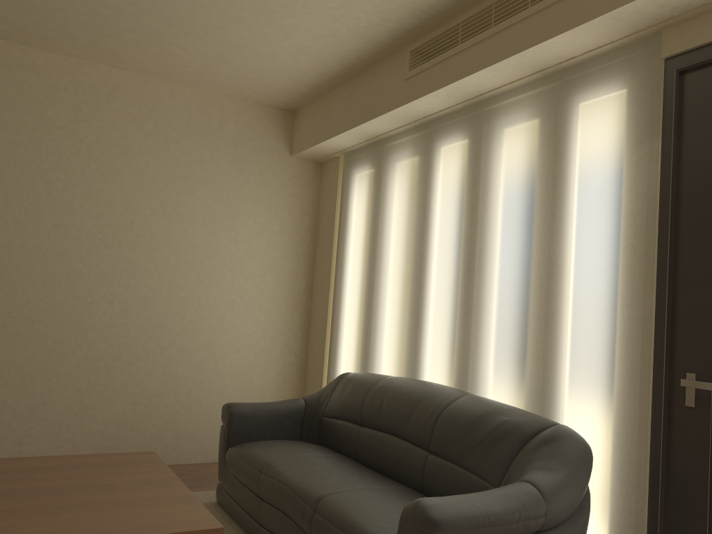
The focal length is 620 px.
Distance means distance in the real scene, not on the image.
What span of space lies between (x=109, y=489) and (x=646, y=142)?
271cm

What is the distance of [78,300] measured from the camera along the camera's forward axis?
451 cm

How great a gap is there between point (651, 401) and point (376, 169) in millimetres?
2681

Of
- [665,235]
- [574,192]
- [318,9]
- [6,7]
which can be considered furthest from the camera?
[6,7]

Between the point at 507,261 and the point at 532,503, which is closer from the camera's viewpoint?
the point at 532,503

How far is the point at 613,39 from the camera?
9.15 ft

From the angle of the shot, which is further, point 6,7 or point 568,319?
point 6,7

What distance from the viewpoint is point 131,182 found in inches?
186

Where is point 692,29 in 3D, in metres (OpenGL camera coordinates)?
(1.38, 0.97, -2.53)

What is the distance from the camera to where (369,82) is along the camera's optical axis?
14.1 ft

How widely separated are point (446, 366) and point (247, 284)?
2.11 metres

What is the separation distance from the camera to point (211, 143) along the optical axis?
16.5 ft

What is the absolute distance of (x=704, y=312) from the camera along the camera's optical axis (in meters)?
2.41

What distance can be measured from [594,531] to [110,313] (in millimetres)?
3561

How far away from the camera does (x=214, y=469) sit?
4761 millimetres

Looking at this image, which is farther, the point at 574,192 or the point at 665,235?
the point at 574,192

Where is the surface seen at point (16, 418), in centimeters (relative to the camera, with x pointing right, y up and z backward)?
(-237, -106, -429)

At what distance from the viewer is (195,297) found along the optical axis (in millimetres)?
4939

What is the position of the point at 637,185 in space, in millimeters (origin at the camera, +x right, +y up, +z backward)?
(1224, 352, -2677)

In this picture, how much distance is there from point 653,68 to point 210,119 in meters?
3.44

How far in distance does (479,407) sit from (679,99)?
1619 millimetres

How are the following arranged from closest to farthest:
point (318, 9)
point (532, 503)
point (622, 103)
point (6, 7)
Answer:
point (532, 503) → point (622, 103) → point (318, 9) → point (6, 7)

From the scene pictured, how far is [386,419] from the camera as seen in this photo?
343 cm
